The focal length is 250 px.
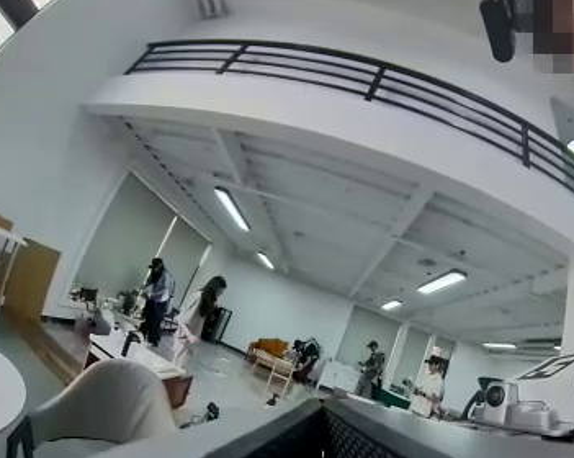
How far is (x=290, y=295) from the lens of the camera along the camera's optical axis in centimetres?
470.3

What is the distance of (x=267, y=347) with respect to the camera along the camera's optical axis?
14.336 ft

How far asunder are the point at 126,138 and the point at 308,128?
308.4 centimetres

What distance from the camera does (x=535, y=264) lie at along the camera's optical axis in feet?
6.351

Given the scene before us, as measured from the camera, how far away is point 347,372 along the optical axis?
3.964 metres

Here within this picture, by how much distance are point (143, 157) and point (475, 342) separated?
682.3 centimetres

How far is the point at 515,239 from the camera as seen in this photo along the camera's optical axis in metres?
1.862

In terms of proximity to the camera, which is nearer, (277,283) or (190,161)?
(190,161)

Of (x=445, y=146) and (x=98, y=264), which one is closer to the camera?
(x=445, y=146)

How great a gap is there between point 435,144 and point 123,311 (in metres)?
5.134

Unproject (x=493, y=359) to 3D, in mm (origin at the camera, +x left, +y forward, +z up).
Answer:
(-4059, 3411, -2423)

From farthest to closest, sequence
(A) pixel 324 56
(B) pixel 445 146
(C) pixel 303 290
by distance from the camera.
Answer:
(C) pixel 303 290 → (A) pixel 324 56 → (B) pixel 445 146

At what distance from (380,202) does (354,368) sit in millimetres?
3228

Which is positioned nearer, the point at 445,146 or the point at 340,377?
the point at 445,146

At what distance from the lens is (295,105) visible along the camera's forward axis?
6.223 feet

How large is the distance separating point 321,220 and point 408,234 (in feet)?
4.080

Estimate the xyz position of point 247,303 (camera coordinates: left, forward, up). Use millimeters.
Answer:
(801, 4739, -1454)

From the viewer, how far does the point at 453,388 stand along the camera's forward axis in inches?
132.03

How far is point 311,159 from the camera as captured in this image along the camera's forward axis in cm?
246.5

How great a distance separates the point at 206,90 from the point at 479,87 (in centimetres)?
262.5

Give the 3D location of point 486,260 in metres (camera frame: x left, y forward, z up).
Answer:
(-2.409, 2.424, -0.295)

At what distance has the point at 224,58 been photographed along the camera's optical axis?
260.9 centimetres

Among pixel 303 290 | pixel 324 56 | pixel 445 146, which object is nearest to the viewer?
pixel 445 146
